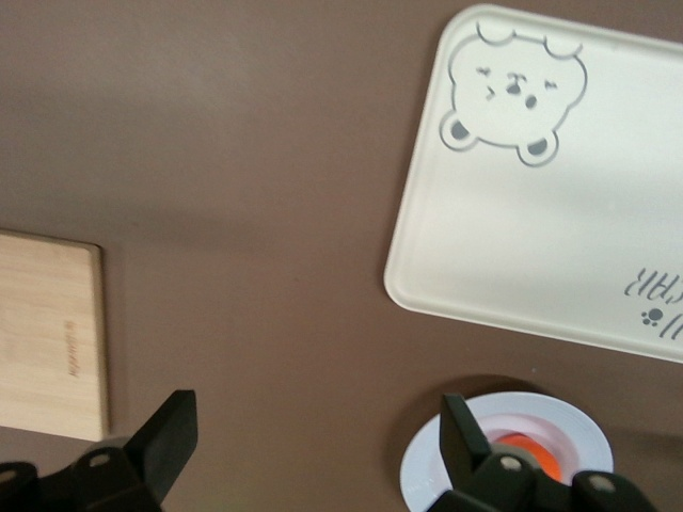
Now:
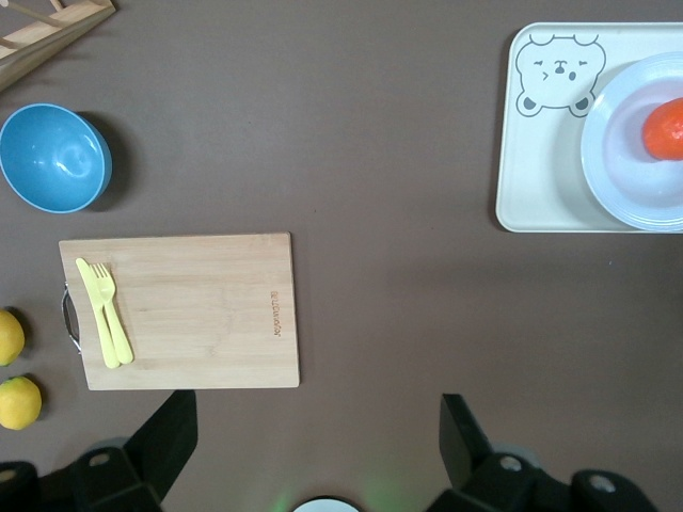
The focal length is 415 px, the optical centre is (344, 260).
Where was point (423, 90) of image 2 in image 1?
[302, 79]
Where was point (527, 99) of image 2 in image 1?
[457, 124]
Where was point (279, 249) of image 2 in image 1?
[76, 268]
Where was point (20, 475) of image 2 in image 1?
on the gripper
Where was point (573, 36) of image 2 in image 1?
[544, 40]
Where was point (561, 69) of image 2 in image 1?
[516, 89]
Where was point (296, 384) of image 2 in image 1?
[98, 438]
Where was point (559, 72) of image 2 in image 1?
[512, 91]
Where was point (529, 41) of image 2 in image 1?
[475, 33]
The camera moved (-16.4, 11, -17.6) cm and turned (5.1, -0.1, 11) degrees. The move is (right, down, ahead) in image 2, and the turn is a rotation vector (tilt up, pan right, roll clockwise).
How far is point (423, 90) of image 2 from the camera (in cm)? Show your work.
In image 1: (302, 79)
Lens distortion: small
Corrected for the turn = (302, 79) rotated by (-5.1, 0.1, -11) degrees = (275, 132)
Shift in x = 275 − 423 = -148 px
Pixels from centre = 275 − 344 = -69 px
Depth = (focal length × move right − pixels from centre × move ahead) ÷ shift = (415 × (-16.4) − (-69) × (-17.6)) ÷ (-148) = (-6806 − 1214.4) ÷ (-148) = -8020.4 ÷ (-148) = 54.2 cm
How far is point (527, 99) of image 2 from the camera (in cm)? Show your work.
In image 1: (457, 124)
Lens distortion: small
Corrected for the turn = (457, 124) rotated by (-5.1, 0.1, -11) degrees = (431, 145)
Shift in x = 431 − 527 = -96 px
Pixels from centre = 431 − 344 = 87 px
Depth = (focal length × move right − pixels from centre × move ahead) ÷ shift = (415 × (-16.4) − 87 × (-17.6)) ÷ (-96) = (-6806 − (-1531.2)) ÷ (-96) = -5274.8 ÷ (-96) = 54.9 cm
